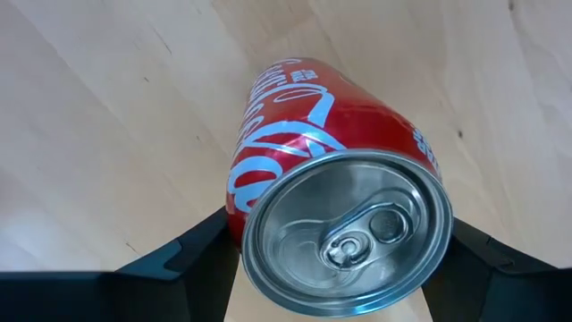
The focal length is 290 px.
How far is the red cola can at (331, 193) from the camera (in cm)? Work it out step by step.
Real span ~ 5.8 cm
Opposite edges: (232, 165), (452, 227)
Span in pixels = sqrt((452 - 232)**2 + (227 - 165)**2) = 229 px
Depth = focal length * real span / span in pixels = 290 * 5.8 / 229 = 7.3 cm
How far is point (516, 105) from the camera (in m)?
0.177
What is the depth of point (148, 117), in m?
0.180
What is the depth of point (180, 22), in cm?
15.9
